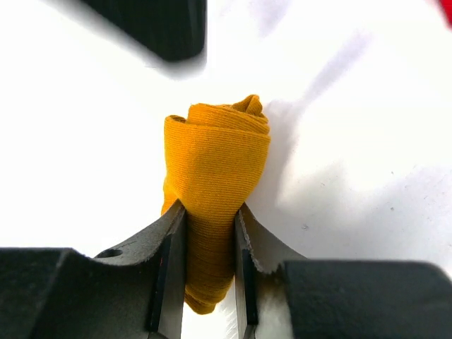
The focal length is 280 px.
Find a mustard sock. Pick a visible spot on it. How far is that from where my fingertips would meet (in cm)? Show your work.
Where the fingertips would meet: pixel (213, 204), depth ≈ 14.9 cm
Mustard sock: pixel (215, 148), depth ≈ 11.7 cm
Ahead = object depth - fingertip depth = 11.7 - 14.9 = -3.2 cm
Right of the fingertips ≈ 0.2 cm
Down from the fingertips ≈ -2.7 cm
Distance = √(ahead² + right² + down²) = √((-3.2)² + 0.2² + (-2.7)²) = 4.2 cm
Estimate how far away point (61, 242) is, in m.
0.19
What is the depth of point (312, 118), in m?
0.16
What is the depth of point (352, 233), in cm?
14.5
